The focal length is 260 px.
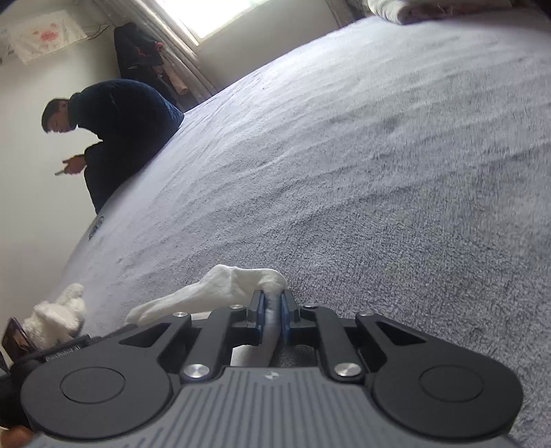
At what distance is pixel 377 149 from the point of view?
0.20 m

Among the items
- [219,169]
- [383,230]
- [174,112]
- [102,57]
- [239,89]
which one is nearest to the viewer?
[383,230]

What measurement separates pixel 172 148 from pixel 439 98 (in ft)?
2.86

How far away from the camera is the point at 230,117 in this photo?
2.101 feet

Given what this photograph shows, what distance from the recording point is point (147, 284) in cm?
27.8

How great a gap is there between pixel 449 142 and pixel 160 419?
0.23 m

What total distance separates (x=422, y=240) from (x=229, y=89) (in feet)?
4.64

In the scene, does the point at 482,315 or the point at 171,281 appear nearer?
the point at 482,315

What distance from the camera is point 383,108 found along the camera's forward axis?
247 millimetres

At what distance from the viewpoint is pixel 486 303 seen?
85 millimetres

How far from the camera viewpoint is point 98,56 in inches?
61.60

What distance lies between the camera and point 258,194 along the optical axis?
0.27m

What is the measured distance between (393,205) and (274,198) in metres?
0.12

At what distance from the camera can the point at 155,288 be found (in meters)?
0.26

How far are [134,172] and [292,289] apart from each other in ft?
3.96

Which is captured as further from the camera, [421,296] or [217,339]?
[421,296]

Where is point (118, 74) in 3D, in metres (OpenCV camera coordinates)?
(-1.464, -1.512, 1.766)

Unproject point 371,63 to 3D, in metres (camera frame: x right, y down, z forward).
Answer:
(0.186, -0.317, 0.377)

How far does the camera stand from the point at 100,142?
1019 millimetres

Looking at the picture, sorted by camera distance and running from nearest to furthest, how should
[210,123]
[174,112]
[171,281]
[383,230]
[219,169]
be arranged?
1. [383,230]
2. [171,281]
3. [219,169]
4. [210,123]
5. [174,112]

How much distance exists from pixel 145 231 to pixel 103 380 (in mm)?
406

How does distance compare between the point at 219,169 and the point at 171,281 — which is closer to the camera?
the point at 171,281

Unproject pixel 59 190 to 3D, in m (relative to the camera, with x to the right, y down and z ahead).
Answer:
(-1.452, -0.297, 1.290)
